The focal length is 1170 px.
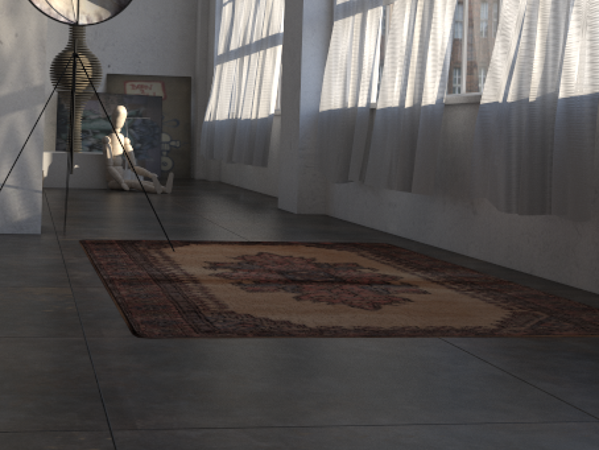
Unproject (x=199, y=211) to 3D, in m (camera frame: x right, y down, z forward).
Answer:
(-0.78, -0.11, 9.18)

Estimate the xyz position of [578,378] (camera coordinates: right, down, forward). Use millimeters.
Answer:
(740, 403, 3177)

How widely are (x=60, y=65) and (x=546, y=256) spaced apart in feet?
26.3

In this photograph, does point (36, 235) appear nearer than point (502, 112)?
No

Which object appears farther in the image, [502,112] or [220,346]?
[502,112]

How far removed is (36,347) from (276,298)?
1.30 metres

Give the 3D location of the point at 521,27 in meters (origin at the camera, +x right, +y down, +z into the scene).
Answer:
(1.01, -0.90, 5.33)

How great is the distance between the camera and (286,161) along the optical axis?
9673 millimetres

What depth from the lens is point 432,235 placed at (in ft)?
22.7

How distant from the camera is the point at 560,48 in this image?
4987 mm

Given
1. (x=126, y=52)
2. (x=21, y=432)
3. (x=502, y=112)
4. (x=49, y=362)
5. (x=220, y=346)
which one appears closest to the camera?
(x=21, y=432)

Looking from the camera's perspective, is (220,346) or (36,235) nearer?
(220,346)

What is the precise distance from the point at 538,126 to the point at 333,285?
1.12 metres

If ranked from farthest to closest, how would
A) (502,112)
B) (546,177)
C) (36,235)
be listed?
(36,235) → (502,112) → (546,177)

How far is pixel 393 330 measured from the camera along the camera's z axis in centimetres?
382

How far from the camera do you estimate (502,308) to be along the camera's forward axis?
4392 millimetres

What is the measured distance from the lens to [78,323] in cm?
373

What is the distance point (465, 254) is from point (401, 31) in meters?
1.53

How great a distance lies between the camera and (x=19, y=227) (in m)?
6.78

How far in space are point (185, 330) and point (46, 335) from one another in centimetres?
43

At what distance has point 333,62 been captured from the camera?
861 cm

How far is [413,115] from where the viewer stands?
666cm

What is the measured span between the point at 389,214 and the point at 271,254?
182 cm
